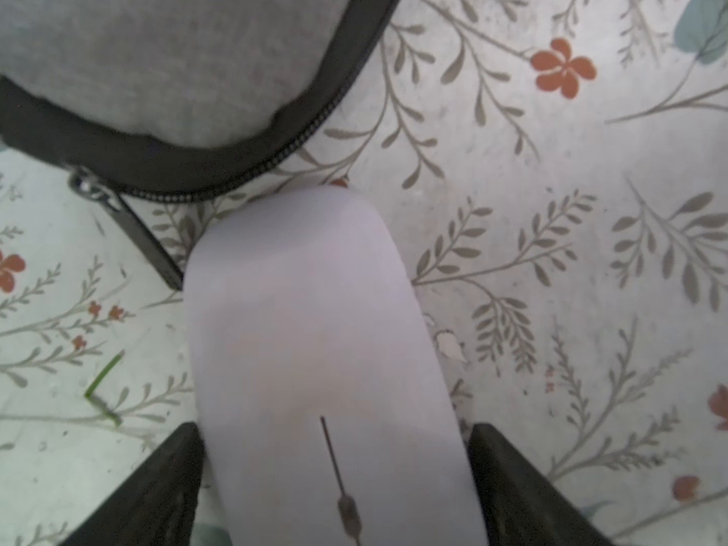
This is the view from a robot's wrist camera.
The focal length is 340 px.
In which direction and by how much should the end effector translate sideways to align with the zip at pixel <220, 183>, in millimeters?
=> left by 26
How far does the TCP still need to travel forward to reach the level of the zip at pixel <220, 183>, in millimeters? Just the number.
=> 12
